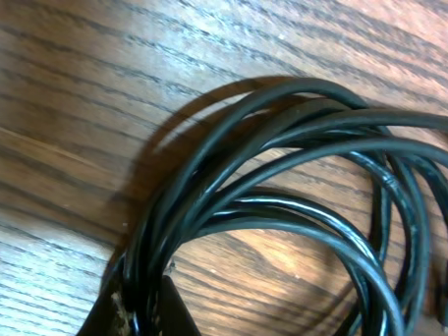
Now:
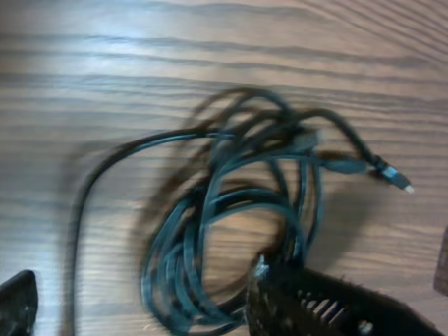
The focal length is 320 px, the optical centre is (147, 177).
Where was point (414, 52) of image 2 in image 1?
out of view
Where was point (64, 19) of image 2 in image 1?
out of view
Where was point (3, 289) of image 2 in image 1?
on the gripper
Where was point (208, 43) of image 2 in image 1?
out of view
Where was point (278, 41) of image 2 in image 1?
out of view
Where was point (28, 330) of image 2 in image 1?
on the gripper
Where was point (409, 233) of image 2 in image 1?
out of view
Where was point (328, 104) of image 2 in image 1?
out of view
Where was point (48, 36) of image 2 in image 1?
out of view
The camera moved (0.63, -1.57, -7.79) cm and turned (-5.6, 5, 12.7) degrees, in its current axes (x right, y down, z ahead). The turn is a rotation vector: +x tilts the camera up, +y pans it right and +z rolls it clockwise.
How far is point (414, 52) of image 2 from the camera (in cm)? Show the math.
Match in image 1: out of view, so can't triangulate
Depth ≈ 20.4 cm
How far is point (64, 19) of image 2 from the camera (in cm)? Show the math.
Match in image 1: out of view, so can't triangulate
Depth ≈ 13.4 cm
